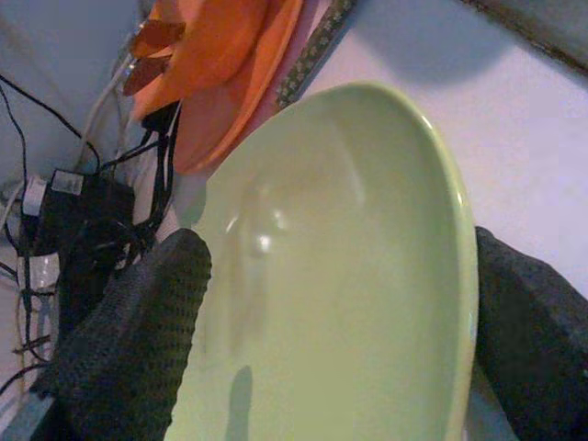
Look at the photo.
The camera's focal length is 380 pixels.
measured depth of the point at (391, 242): 10.9 centimeters
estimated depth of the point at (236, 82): 26.3 centimeters
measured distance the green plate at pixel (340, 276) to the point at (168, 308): 6.7 centimeters
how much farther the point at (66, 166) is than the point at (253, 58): 27.7 centimeters
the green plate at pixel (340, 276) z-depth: 12.9 centimeters
